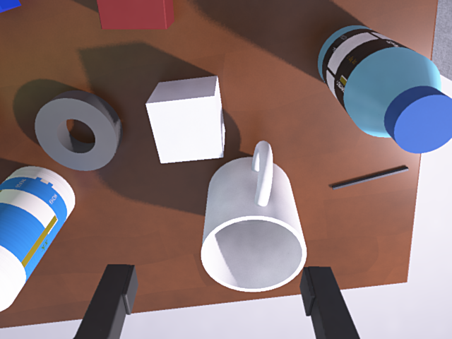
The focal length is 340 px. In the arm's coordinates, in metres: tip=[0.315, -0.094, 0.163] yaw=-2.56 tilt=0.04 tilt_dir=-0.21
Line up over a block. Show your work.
Block: at (187, 119)
Spot straight below the gripper: (227, 110)
Error right in the image ≈ -0.028 m
Error up in the image ≈ 0.011 m (measured parallel to the ground, though from here the point appears below the landing spot)
Image right, in the arm's axes = (cos(yaw), sin(yaw)) = (cos(-2.56), sin(-2.56)) = (-0.836, -0.549)
Image up, in the arm's axes = (-sin(yaw), cos(yaw)) = (0.549, -0.836)
Move = error right · image right + error up · image up = -0.028 · (-0.836, -0.549) + 0.011 · (0.549, -0.836) = (0.029, 0.006) m
New position = tip + move = (0.315, -0.094) + (0.029, 0.006) = (0.344, -0.088) m
Distance to move = √(0.029² + 0.006²) = 0.030 m
Lined up before the move (within 0.02 m)? 0.030 ≥ 0.02, so no
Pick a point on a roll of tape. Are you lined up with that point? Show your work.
Roll of tape: at (69, 145)
Spot straight below the gripper: (227, 110)
Error right in the image ≈ -0.137 m
Error up in the image ≈ -0.031 m
Image right, in the arm's axes = (cos(yaw), sin(yaw)) = (cos(-2.56), sin(-2.56)) = (-0.836, -0.549)
Image up, in the arm's axes = (-sin(yaw), cos(yaw)) = (0.549, -0.836)
Move = error right · image right + error up · image up = -0.137 · (-0.836, -0.549) + (-0.031) · (0.549, -0.836) = (0.098, 0.101) m
New position = tip + move = (0.315, -0.094) + (0.098, 0.101) = (0.413, 0.007) m
Distance to move = √(0.098² + 0.101²) = 0.141 m
Lined up (within 0.02 m)? 0.141 ≥ 0.02, so no
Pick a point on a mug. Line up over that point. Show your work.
Mug: at (252, 241)
Spot straight below the gripper: (227, 110)
Error right in the image ≈ 0.027 m
Error up in the image ≈ -0.122 m
Image right, in the arm's axes = (cos(yaw), sin(yaw)) = (cos(-2.56), sin(-2.56)) = (-0.836, -0.549)
Image up, in the arm's axes = (-sin(yaw), cos(yaw)) = (0.549, -0.836)
Move = error right · image right + error up · image up = 0.027 · (-0.836, -0.549) + (-0.122) · (0.549, -0.836) = (-0.090, 0.087) m
New position = tip + move = (0.315, -0.094) + (-0.090, 0.087) = (0.225, -0.007) m
Distance to move = √((-0.090)² + 0.087²) = 0.125 m
Lined up before the move (within 0.02 m)? 0.125 ≥ 0.02, so no
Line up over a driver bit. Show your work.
Driver bit: at (370, 178)
Spot straight below the gripper: (227, 110)
Error right in the image ≈ 0.135 m
Error up in the image ≈ -0.062 m
Image right, in the arm's axes = (cos(yaw), sin(yaw)) = (cos(-2.56), sin(-2.56)) = (-0.836, -0.549)
Image up, in the arm's axes = (-sin(yaw), cos(yaw)) = (0.549, -0.836)
Move = error right · image right + error up · image up = 0.135 · (-0.836, -0.549) + (-0.062) · (0.549, -0.836) = (-0.147, -0.022) m
New position = tip + move = (0.315, -0.094) + (-0.147, -0.022) = (0.168, -0.116) m
Distance to move = √((-0.147)² + (-0.022)²) = 0.149 m
Lined up before the move (within 0.02 m)? 0.149 ≥ 0.02, so no
